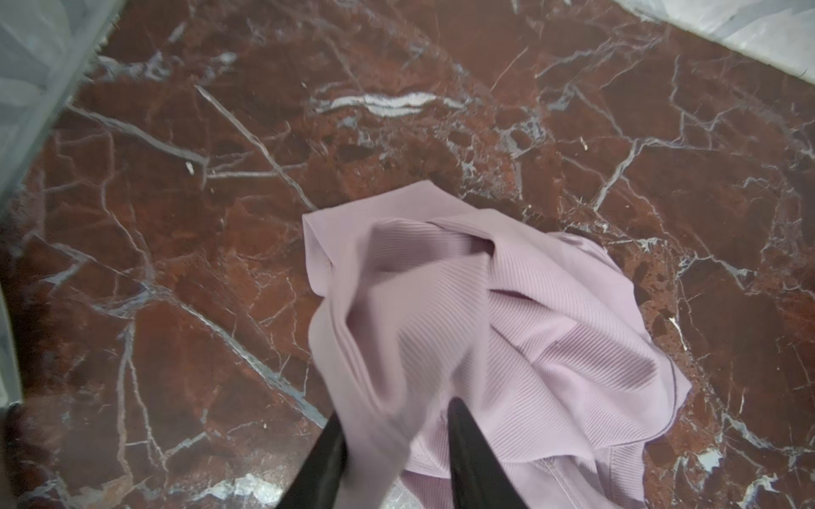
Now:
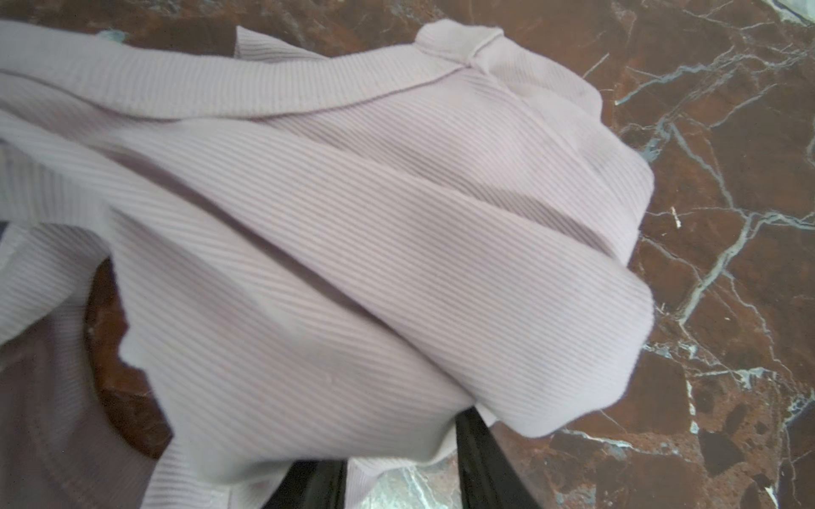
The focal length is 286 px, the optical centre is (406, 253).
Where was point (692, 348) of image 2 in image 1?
[604, 225]
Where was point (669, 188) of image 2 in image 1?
[576, 126]
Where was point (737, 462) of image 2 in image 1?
[646, 300]
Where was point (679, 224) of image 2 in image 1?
[586, 147]
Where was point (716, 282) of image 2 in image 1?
[616, 183]
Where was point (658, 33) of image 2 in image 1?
[559, 33]
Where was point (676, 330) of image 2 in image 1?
[592, 214]
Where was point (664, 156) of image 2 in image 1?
[571, 106]
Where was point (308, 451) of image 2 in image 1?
moved
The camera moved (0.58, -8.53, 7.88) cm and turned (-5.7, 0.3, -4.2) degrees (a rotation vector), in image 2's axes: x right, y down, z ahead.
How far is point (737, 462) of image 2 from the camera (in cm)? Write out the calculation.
Same point in image 1: (646, 300)
Lens distortion: small, but non-square pixels can throw off triangulation
Depth by eye ~ 16.5 cm
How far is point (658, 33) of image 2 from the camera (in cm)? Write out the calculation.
Same point in image 1: (559, 33)
Lens distortion: small, but non-square pixels can throw off triangulation
Depth by eye ~ 17.3 cm
